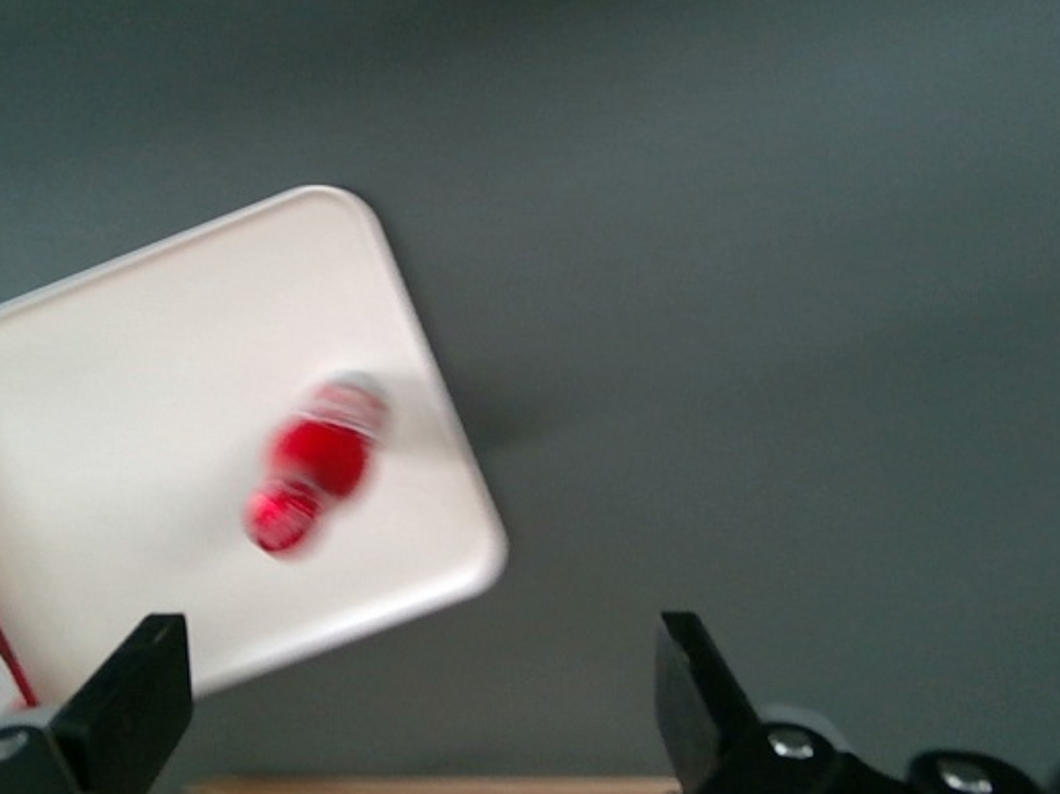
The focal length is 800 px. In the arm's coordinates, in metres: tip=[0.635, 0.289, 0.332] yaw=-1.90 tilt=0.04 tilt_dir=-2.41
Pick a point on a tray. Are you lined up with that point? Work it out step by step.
Tray: at (106, 457)
Where the gripper would land: (434, 361)
Gap right in the picture: about -0.205 m
Gap up in the picture: about -0.055 m
Picture right, in the arm's axes = (cos(yaw), sin(yaw)) = (cos(-1.90), sin(-1.90)) = (-0.323, -0.946)
Picture up, in the arm's axes = (-sin(yaw), cos(yaw)) = (0.946, -0.323)
Move = gap right * picture right + gap up * picture up = -0.205 * (-0.323, -0.946) + (-0.055) * (0.946, -0.323) = (0.014, 0.212) m
New position = tip + move = (0.635, 0.289) + (0.014, 0.212) = (0.649, 0.501) m
Distance to move = sqrt(0.014^2 + 0.212^2) = 0.212 m
Lined up (within 0.02 m)? 0.212 >= 0.02, so no
